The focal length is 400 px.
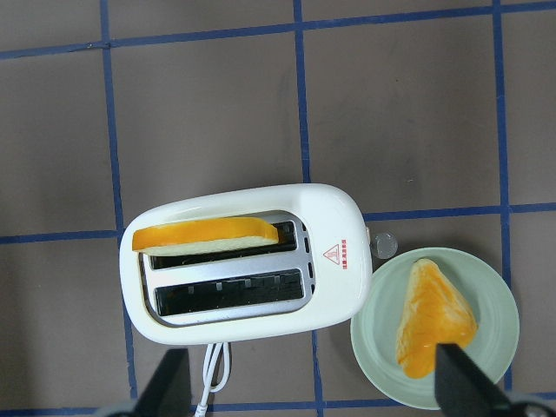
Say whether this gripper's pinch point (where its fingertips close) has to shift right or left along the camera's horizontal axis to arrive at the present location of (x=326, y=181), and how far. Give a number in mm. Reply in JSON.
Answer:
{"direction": "right", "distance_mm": 43}

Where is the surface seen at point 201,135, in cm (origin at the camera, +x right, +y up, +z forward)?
(-10.3, 8.9, 51.0)

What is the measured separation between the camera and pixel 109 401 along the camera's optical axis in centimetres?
54.2

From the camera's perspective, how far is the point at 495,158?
0.490 metres

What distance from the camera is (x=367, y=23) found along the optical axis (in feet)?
1.605

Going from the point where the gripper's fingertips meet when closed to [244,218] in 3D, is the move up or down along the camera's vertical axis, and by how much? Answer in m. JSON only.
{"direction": "up", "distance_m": 0.051}

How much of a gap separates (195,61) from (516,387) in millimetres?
578

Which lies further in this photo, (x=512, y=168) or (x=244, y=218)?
(x=512, y=168)

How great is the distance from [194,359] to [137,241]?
312 mm

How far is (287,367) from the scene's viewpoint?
0.521m

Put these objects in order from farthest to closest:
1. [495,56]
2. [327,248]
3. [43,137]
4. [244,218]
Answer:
[43,137]
[495,56]
[327,248]
[244,218]

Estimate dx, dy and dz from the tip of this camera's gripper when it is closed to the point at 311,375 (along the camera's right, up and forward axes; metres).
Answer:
(0.026, -0.160, 0.360)

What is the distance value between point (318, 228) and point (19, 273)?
0.438 meters

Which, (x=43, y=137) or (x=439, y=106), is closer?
(x=439, y=106)

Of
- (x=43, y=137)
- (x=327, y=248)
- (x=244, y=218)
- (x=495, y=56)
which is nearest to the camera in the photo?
(x=244, y=218)

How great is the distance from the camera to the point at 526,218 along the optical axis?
1.614 ft

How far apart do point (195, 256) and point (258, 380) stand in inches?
9.83

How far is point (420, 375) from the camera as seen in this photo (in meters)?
0.473

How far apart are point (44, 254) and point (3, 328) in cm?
12.3

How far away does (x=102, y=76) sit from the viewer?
1.680ft

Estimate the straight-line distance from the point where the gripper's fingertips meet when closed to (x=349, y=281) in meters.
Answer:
0.187

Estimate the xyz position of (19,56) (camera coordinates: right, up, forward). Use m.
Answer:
(-0.342, 0.194, 0.517)

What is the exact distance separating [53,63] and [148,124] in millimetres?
148

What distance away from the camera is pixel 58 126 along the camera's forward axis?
520 mm

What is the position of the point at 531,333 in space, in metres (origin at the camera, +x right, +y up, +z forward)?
(0.310, -0.160, 0.500)

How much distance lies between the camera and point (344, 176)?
50.3cm
